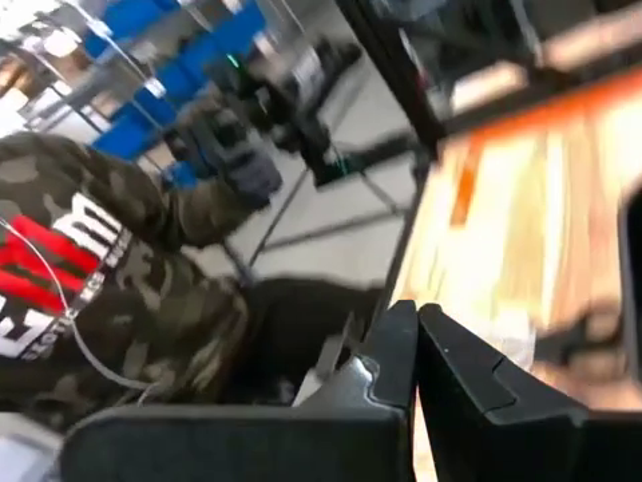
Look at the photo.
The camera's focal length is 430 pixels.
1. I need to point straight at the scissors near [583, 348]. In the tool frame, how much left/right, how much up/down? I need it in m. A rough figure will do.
0.16 metres right; 0.15 metres down
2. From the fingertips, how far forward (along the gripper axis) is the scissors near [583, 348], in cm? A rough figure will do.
20 centimetres
